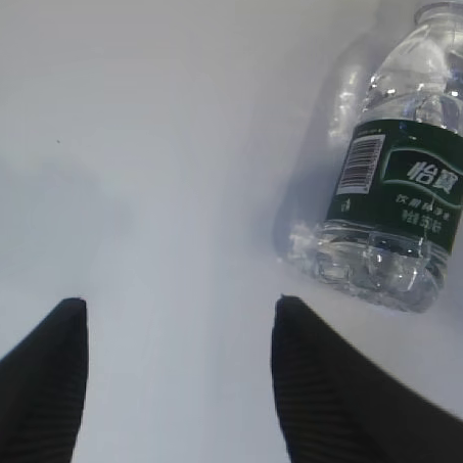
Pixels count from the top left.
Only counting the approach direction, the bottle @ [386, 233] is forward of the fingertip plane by 11 centimetres.
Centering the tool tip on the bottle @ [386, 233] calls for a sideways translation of 10 centimetres right.
